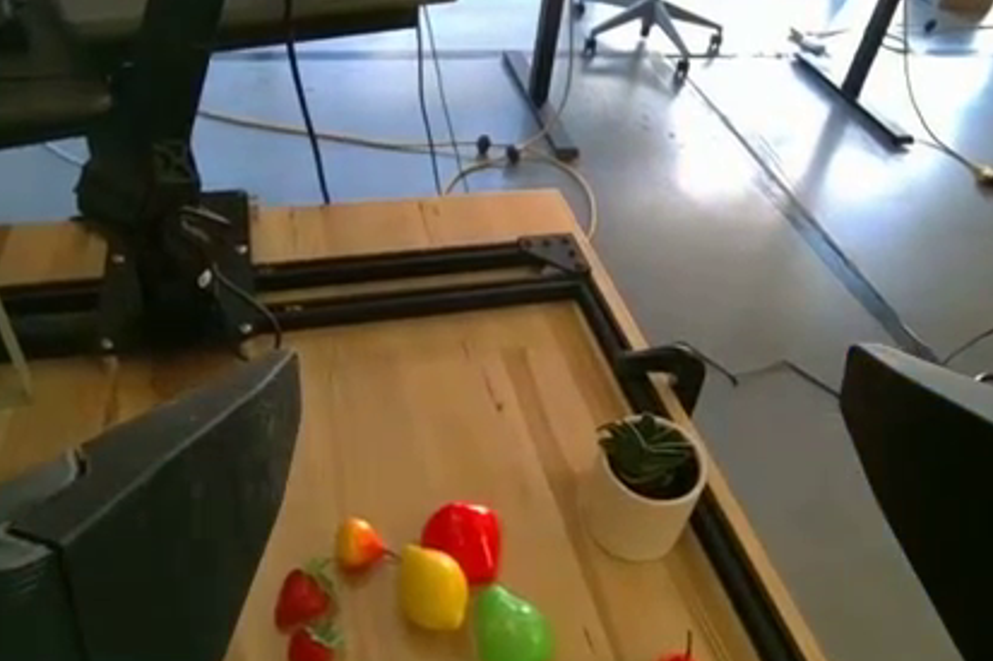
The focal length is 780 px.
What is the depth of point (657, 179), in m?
2.62
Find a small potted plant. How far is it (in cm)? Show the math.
Location: (645, 484)
Opposite edges: (623, 558), (662, 419)
Size in the image = sqrt((662 - 623)**2 + (558 - 419)**2) = 144 px
Real size ~ 10.1 cm
Depth = focal length * real size / size in the image = 780 * 10.1 / 144 = 54.7 cm
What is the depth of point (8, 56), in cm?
85.9
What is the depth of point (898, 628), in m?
1.44
